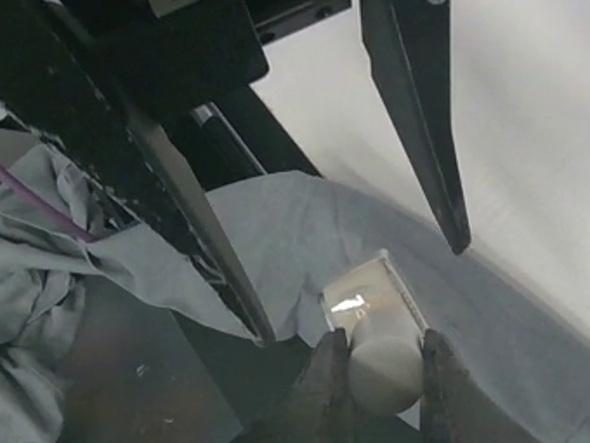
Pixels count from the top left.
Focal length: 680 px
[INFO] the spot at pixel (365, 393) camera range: 12.8 centimeters
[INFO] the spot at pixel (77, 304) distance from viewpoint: 58.5 centimeters
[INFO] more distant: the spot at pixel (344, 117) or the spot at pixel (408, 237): the spot at pixel (344, 117)
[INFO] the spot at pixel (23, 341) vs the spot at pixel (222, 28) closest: the spot at pixel (222, 28)
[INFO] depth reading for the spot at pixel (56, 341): 58.3 centimeters
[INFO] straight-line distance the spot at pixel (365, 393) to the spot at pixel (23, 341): 50.3 centimeters
